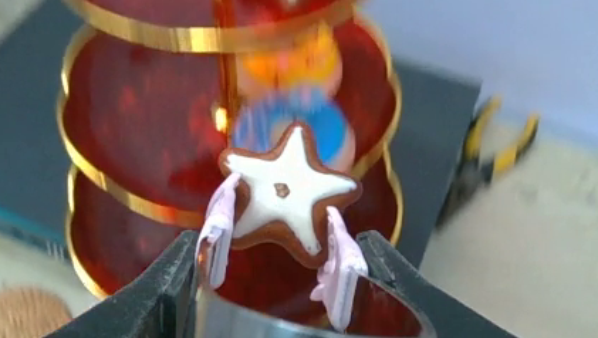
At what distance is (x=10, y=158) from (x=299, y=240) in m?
0.380

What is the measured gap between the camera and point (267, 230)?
0.206m

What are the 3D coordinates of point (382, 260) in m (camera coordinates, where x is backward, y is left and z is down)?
(-0.121, -0.016, 0.018)

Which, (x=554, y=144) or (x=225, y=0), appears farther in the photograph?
(x=554, y=144)

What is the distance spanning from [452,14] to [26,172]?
1.298ft

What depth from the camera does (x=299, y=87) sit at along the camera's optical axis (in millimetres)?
348

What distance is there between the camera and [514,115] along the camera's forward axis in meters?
0.594

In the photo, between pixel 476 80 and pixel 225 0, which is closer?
pixel 225 0

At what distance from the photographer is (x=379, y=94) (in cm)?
35.9

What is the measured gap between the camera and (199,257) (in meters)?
0.124

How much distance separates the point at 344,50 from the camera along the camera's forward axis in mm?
374

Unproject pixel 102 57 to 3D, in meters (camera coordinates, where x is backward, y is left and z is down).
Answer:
(-0.374, 0.119, -0.068)

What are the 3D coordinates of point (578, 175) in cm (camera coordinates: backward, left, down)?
(-55.5, -25.0, 0.6)

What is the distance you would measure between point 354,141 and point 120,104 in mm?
139

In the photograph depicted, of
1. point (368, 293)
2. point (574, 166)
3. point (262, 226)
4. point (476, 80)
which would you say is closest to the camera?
point (368, 293)

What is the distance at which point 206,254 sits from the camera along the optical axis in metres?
0.131

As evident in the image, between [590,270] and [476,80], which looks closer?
[590,270]

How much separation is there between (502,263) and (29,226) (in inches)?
14.65

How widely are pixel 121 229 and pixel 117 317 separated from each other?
0.357 metres

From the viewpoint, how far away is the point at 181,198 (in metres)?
0.319

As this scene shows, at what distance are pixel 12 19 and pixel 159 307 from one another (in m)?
0.669

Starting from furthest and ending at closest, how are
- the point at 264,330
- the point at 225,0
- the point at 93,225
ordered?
the point at 93,225, the point at 225,0, the point at 264,330

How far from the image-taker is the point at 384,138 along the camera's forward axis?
1.107 feet
